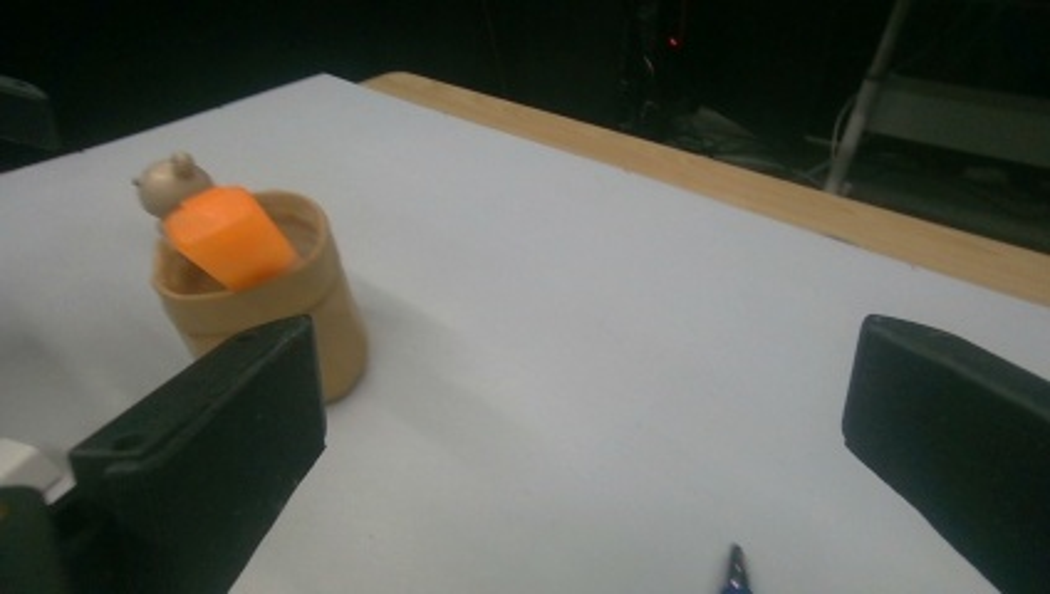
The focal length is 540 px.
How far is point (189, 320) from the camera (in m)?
0.194
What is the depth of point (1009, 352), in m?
0.265
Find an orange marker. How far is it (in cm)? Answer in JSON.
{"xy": [221, 228], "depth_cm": 16.3}
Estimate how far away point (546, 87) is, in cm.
152.7
